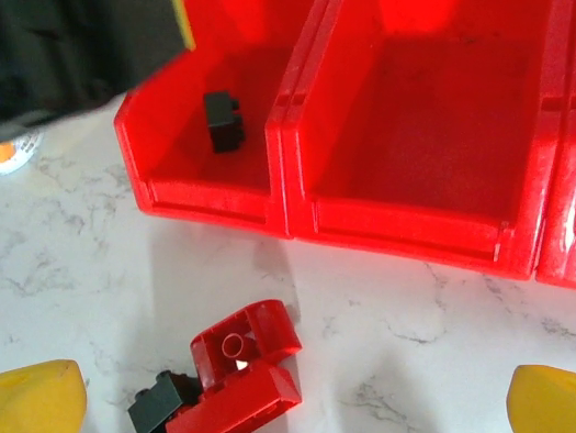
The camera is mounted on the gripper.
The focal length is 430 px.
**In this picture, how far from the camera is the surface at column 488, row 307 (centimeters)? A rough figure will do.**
~22 centimeters

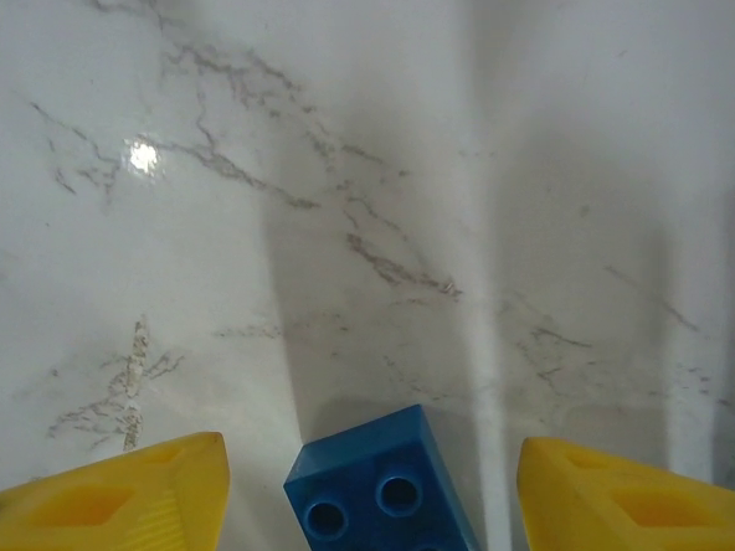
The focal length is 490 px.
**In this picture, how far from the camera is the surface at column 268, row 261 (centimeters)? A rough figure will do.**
~12 centimeters

